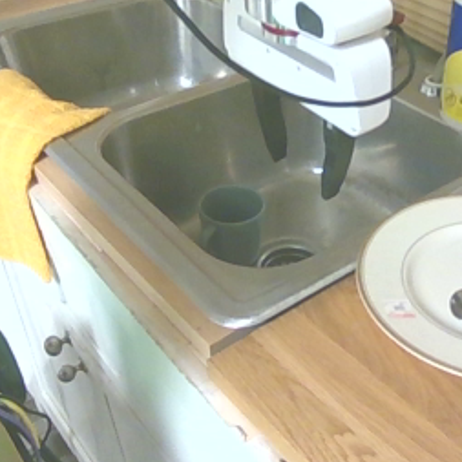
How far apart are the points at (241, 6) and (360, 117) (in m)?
0.17
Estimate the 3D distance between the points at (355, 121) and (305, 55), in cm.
7.5
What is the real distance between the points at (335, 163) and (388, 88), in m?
0.10
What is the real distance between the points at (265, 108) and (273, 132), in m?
0.03
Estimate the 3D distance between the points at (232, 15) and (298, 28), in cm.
13.1
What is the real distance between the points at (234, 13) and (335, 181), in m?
0.18
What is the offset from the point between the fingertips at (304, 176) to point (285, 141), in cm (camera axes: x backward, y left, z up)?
-1.9, 1.9, 3.6
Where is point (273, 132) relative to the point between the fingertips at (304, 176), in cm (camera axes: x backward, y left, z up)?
-0.2, 3.1, 4.4
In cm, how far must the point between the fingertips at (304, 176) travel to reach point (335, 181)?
5.5
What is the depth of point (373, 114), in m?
0.58
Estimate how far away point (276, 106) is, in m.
0.70
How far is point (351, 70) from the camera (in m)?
0.55
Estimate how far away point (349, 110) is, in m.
0.57
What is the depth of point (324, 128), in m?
0.63
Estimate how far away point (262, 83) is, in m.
0.69
